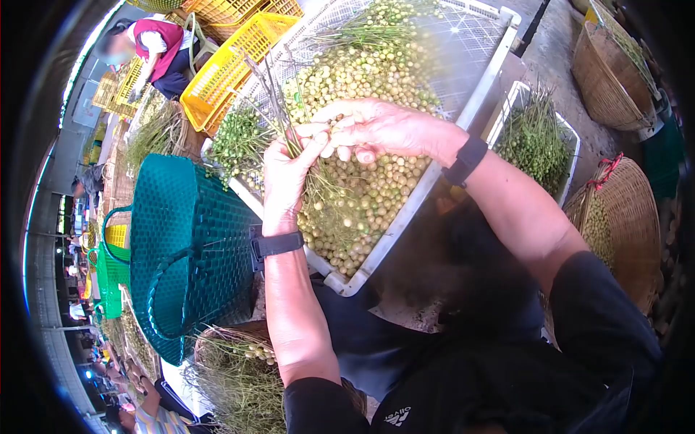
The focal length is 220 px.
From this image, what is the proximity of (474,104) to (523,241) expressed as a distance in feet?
0.89

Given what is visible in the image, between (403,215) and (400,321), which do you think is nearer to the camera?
(403,215)

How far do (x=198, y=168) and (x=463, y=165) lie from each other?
1.811 ft

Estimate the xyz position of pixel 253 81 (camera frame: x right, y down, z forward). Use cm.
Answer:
(-29.8, -39.2, 52.6)

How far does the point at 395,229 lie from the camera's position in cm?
37.9

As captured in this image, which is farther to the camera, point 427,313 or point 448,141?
point 427,313

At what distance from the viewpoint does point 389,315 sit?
704 millimetres

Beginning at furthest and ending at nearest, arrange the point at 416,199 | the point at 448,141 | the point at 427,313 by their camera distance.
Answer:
the point at 427,313, the point at 416,199, the point at 448,141

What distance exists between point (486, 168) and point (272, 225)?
25.6 cm

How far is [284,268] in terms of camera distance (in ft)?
0.86

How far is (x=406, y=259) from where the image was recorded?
27.52 inches

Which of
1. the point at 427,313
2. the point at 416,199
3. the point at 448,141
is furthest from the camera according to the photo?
the point at 427,313

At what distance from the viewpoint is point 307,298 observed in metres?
0.27

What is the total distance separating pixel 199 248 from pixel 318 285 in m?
0.31

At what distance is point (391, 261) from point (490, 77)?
0.60 m

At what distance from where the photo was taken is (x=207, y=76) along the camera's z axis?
755mm

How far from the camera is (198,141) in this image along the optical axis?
731mm

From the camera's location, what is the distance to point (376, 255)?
0.39 meters

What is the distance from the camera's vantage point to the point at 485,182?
8.28 inches

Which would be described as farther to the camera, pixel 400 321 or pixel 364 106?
pixel 400 321

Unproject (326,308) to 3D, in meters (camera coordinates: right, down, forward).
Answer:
(-0.047, 0.167, 0.366)

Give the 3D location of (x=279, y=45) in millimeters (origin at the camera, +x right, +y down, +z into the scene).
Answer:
(-229, -518, 515)

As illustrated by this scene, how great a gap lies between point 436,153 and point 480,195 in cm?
7.0
